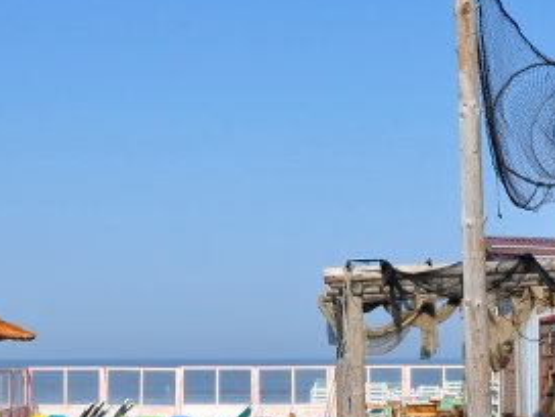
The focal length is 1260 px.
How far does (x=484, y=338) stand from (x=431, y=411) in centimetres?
1106

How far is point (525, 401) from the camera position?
20807 millimetres

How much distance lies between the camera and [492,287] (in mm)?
12884

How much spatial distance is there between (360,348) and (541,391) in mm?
8398

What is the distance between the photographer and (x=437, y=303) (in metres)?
13.4

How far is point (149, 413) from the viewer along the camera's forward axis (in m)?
25.7

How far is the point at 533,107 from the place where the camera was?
10.4m

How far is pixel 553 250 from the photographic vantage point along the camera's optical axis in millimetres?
24690

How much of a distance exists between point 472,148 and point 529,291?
15.0 ft

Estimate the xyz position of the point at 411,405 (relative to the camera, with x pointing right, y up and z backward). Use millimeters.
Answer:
(2206, -3250, -20575)

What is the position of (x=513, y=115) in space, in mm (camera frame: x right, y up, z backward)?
(1934, 759, -10315)

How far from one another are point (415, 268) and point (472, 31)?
352 centimetres

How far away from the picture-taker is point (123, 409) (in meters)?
22.4

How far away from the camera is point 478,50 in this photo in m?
9.87

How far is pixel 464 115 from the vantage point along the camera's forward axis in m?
9.28

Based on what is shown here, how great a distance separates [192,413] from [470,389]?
58.7ft

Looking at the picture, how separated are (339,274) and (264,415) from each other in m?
14.1

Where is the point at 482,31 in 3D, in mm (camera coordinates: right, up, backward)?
(1612, 1383, -9910)
